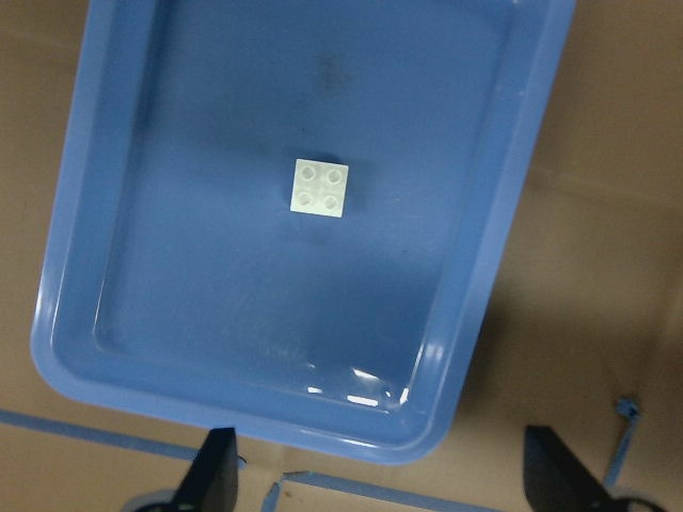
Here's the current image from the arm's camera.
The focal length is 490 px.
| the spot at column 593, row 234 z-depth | 0.383 meters |
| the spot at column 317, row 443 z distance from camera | 0.330 meters |
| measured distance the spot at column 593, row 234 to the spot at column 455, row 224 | 0.113 meters |
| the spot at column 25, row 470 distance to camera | 0.374 meters |
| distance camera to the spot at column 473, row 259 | 0.330 meters |
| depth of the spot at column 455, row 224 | 0.366 meters |
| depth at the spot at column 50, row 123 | 0.346 meters |
